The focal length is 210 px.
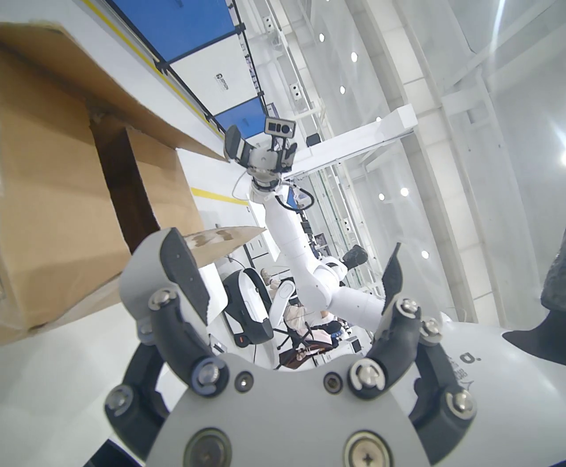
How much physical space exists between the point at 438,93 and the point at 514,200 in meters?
2.396

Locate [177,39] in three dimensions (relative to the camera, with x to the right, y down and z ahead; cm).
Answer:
(-120.3, -210.3, 213.2)

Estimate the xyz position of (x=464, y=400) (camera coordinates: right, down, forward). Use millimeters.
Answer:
(53, 50, 58)

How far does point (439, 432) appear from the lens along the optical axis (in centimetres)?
5.2

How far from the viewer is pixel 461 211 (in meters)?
4.199

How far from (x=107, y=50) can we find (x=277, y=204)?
224.1 cm

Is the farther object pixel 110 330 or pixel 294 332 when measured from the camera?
pixel 294 332

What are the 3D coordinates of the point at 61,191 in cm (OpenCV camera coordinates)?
(-17.4, -3.2, 15.0)

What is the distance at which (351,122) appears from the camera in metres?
5.454

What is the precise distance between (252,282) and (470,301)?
507.3cm

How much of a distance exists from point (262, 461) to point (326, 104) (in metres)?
6.602

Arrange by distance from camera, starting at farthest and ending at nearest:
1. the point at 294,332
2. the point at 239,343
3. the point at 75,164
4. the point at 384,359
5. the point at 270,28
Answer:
the point at 270,28, the point at 294,332, the point at 239,343, the point at 75,164, the point at 384,359

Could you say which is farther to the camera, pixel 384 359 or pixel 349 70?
pixel 349 70

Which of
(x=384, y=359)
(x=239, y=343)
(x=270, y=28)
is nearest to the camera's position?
(x=384, y=359)

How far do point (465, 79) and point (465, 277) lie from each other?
384.1cm

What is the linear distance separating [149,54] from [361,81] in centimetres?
437.5

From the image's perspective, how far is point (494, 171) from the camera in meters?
3.514

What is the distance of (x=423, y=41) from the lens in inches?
146.10

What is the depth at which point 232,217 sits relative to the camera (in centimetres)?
324.5

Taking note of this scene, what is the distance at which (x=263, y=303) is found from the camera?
6.824ft

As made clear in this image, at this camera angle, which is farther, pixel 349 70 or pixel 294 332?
pixel 349 70

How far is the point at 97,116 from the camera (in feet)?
0.841

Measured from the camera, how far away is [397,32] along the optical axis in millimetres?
3768
